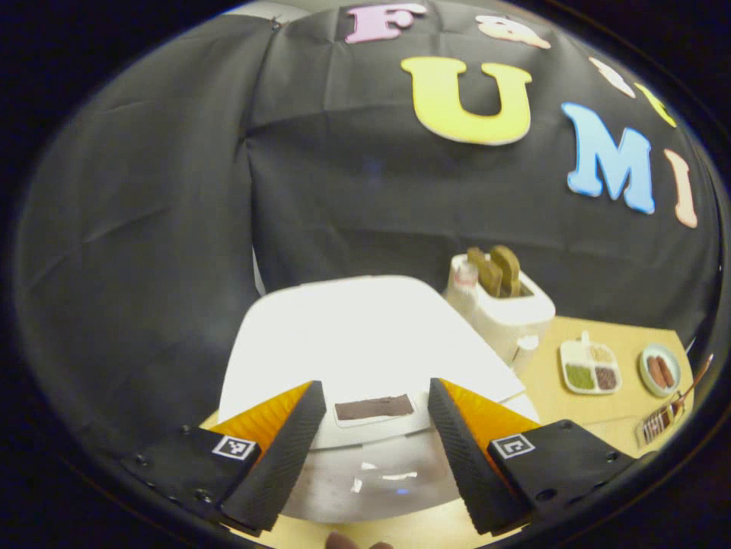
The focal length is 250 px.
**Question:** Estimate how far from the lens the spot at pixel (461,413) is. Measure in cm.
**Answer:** 9.8

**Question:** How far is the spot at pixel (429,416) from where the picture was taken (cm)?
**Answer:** 13.7

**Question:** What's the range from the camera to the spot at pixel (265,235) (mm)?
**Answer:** 745

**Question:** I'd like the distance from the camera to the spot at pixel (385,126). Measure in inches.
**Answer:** 18.2

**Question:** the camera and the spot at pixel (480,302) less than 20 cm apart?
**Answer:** no

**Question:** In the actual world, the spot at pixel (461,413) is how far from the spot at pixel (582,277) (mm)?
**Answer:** 638

